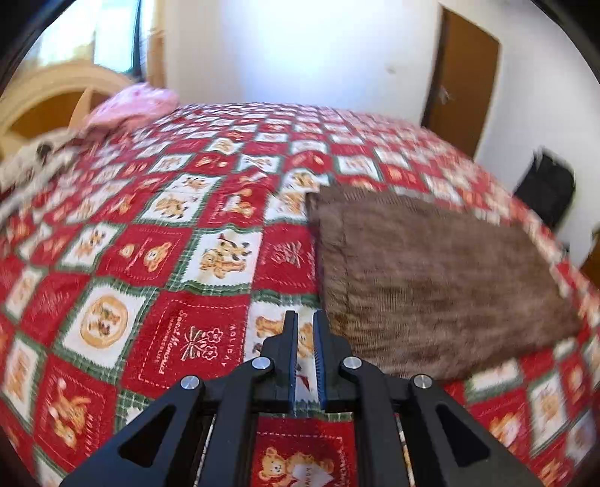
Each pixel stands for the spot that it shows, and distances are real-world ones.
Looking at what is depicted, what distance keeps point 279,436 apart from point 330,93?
7.778ft

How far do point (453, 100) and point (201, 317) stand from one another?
268.0 centimetres

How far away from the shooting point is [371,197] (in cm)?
29.1

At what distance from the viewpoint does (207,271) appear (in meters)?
0.204

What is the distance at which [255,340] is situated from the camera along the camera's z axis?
0.156 m

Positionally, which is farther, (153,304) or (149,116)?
(149,116)

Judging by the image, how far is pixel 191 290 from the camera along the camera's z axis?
185mm

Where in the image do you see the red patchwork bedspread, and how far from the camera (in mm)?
(169, 244), 224 mm

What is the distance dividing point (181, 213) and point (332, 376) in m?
0.277

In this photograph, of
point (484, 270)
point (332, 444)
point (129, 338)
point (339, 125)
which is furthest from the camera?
point (339, 125)

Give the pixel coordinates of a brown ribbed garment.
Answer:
(431,274)

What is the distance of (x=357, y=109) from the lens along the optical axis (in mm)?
1862

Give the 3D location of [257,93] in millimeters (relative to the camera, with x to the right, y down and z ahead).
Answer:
(-434, -1587, 1790)

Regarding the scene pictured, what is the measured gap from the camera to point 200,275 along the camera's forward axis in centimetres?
20.0

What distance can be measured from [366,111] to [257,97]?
107.8 centimetres

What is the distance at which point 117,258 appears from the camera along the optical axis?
0.628 ft

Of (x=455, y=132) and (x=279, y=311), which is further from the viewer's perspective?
(x=455, y=132)

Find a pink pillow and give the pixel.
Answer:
[135,105]

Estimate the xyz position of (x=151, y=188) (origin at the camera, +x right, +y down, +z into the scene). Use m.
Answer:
(-0.250, -0.113, 0.311)

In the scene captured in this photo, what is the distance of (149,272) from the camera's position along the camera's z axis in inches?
7.48

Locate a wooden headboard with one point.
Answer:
(45, 97)
